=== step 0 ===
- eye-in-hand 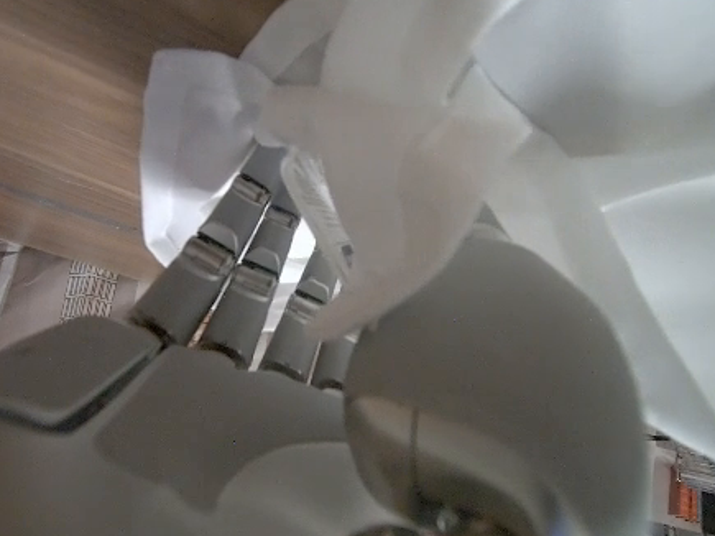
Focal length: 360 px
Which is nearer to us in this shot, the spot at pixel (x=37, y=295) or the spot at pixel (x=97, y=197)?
spot at pixel (x=97, y=197)
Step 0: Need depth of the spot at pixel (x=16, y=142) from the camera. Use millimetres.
200
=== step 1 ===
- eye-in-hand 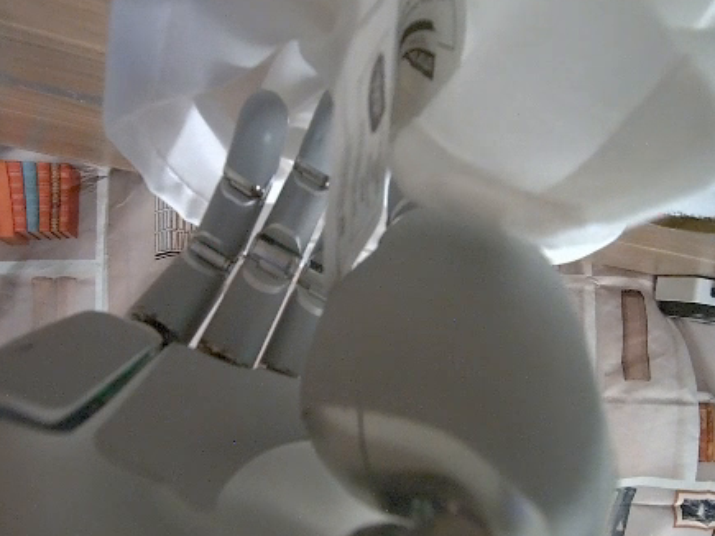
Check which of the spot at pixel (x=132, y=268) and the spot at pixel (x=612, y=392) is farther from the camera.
spot at pixel (x=612, y=392)
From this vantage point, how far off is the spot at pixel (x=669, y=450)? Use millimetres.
774
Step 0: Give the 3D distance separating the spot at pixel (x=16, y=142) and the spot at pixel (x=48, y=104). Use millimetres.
70
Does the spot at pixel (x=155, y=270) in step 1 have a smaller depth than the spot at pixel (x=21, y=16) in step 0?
No.
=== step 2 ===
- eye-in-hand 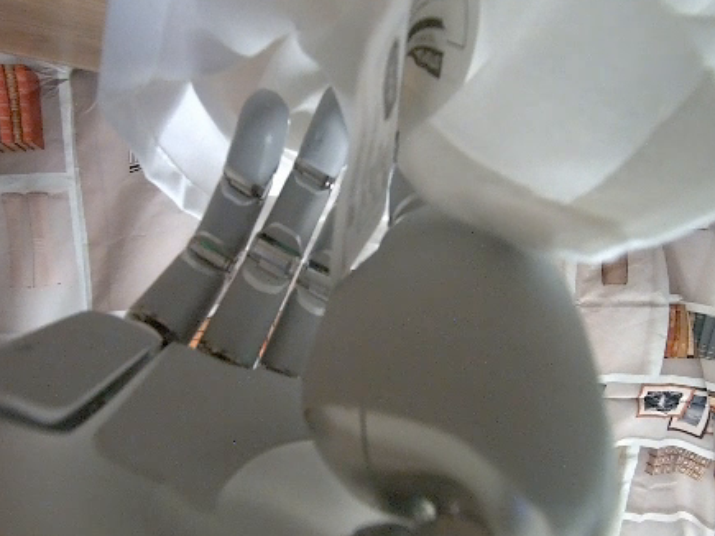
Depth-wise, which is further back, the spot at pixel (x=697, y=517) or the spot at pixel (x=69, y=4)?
spot at pixel (x=697, y=517)
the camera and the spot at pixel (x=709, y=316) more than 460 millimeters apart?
Yes.
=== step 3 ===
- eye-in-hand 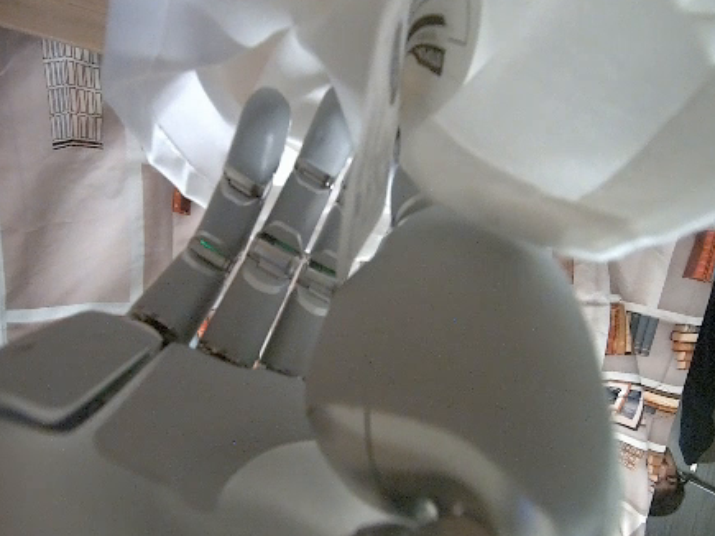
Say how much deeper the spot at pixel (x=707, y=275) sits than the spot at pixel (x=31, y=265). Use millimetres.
468
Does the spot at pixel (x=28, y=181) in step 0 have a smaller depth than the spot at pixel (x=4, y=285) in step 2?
Yes.
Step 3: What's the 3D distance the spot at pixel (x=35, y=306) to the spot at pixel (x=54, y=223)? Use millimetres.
114
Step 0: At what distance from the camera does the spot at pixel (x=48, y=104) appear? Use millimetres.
160
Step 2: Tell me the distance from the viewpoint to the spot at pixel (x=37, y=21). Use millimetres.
358
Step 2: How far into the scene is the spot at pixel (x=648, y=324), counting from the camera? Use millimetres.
831
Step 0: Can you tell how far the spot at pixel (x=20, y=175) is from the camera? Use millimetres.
241
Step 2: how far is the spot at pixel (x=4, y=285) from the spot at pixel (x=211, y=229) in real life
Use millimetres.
640
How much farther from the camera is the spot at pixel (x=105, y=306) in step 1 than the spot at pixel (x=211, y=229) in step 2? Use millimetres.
438
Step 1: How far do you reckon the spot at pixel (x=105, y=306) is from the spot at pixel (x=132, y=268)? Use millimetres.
69
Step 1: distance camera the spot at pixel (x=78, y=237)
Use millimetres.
529
